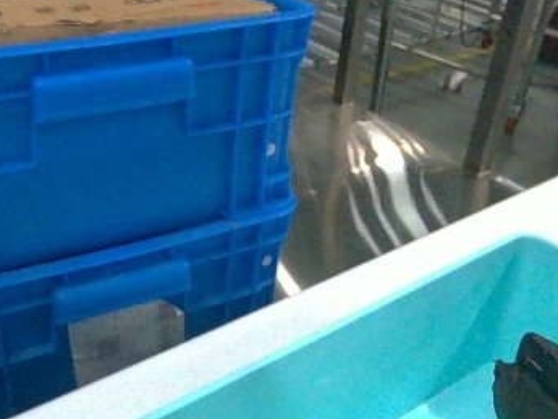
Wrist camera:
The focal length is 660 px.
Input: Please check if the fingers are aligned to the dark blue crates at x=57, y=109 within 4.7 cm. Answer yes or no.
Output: no
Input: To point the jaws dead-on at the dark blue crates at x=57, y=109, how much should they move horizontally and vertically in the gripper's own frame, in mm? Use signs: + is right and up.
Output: [-83, -81]
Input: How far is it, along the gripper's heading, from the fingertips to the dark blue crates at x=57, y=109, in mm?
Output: 294
